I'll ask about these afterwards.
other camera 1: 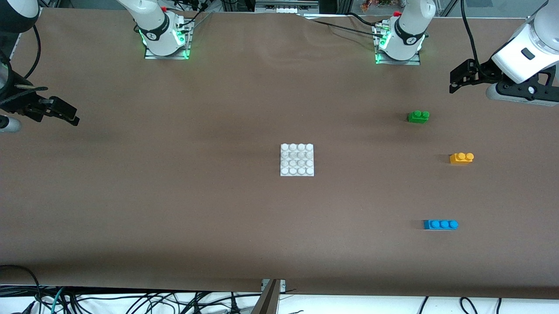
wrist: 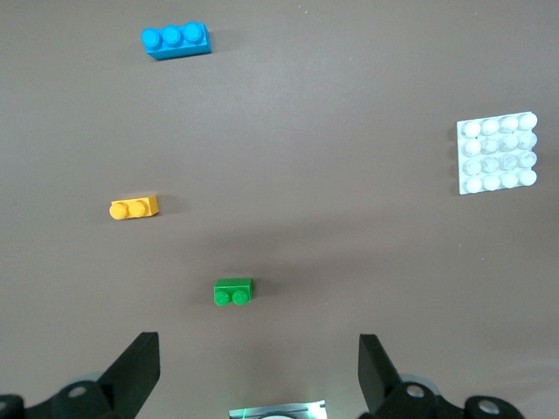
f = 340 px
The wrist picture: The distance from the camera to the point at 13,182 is twenty-three inches.
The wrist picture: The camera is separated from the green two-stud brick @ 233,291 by twenty-three inches.
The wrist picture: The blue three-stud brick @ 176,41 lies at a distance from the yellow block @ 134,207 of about ten inches.
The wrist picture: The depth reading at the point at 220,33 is twenty-one inches.
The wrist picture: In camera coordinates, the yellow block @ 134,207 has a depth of twenty-one inches.
